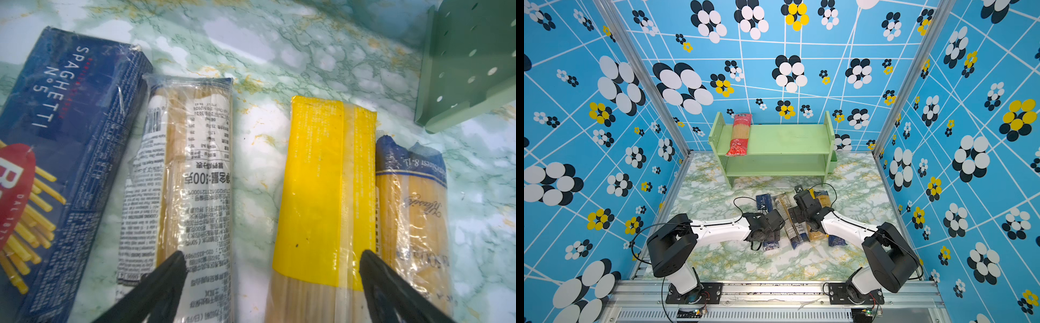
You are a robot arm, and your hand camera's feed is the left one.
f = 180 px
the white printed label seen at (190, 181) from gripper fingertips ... 7.5 centimetres
